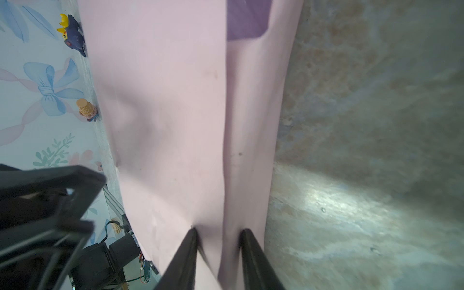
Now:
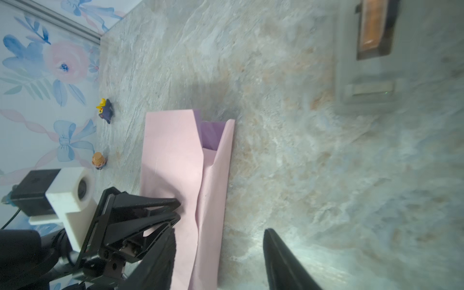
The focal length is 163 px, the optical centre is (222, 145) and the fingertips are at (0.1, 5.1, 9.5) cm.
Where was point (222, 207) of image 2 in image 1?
[270, 164]
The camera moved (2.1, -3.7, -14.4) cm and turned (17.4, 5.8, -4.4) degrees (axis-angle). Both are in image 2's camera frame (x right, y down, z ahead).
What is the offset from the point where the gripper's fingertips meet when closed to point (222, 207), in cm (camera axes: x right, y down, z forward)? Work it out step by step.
Match in image 1: (270, 164)
Lens distortion: small
With the camera's turn undone = (270, 164) rotated by (-17.4, -5.8, 4.4) degrees = (252, 220)
Disparity in x = 252 − 222 = 30 px
Pixels from centre = 252 − 222 = 30 px
Depth = (focal length × move right − pixels from centre × move ahead) ÷ disparity = (163 × 2.1 − 30 × (-14.4)) ÷ 30 = (342.3 − (-432)) ÷ 30 = 774.3 ÷ 30 = 25.8 cm
Right of the camera ≈ 0.2 cm
Down from the camera ≈ 9.2 cm
From the fingertips = (right, down, depth) − fingertips = (0.2, 9.2, 25.8) − (0.1, 5.1, 9.5) = (0.1, 4.1, 16.3) cm
Is that point where the fingertips would close? no
